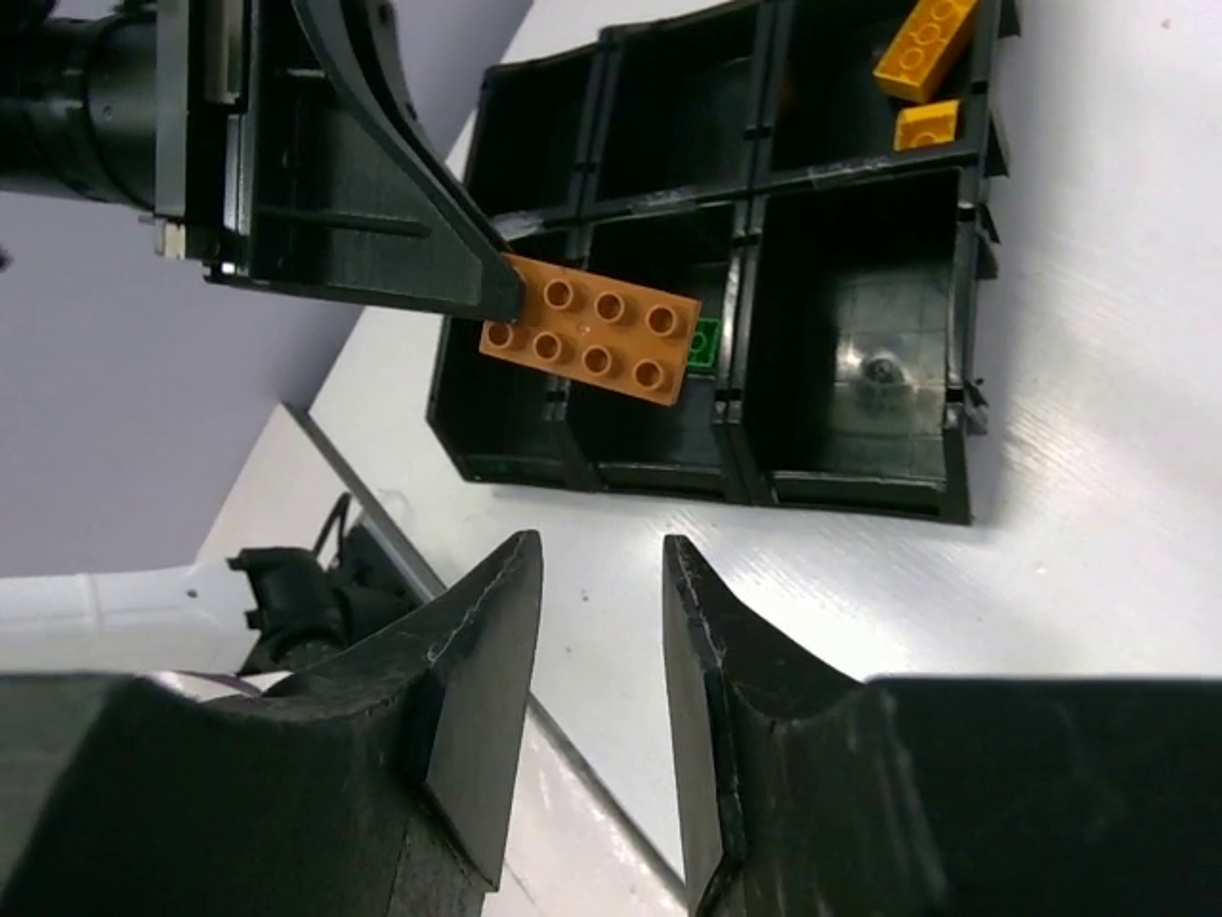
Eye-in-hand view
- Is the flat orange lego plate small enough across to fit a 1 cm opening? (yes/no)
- no
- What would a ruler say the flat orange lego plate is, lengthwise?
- It measures roughly 5.2 cm.
